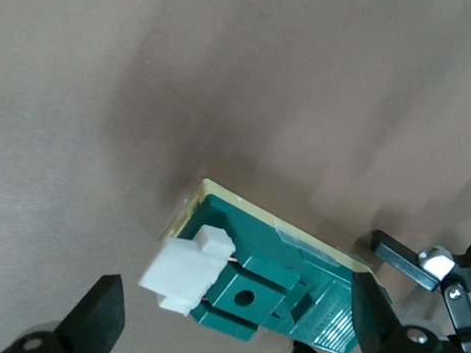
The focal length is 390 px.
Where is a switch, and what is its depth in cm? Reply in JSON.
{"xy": [276, 293], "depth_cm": 16.8}
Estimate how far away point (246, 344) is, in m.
0.24
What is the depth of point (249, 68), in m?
0.18
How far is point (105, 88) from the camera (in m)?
0.17
